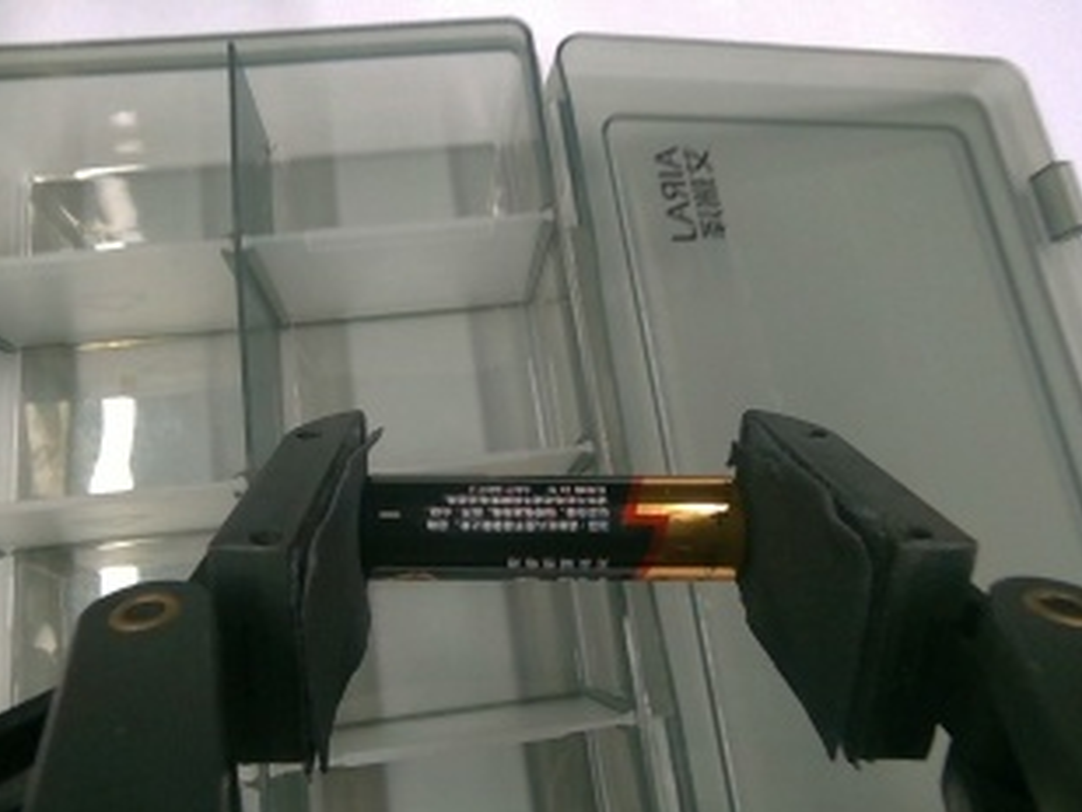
Prompt: What's the end-to-end length of the battery at [453, 530]? Reply in plain English.
Response: About 1.7 in.

Prompt: Which of the two, the battery at [453, 530] or the lid at [828, 218], is further from the camera? Reply in plain English.
Response: The lid.

Prompt: width of the battery at [453, 530]? Reply in plain English.
Response: I'd say 0.4 in.

Prompt: how far is the battery at [453, 530] from the lid at [828, 218] in real life
Reply in plain English.
Response: Best guess: 6.6 in.

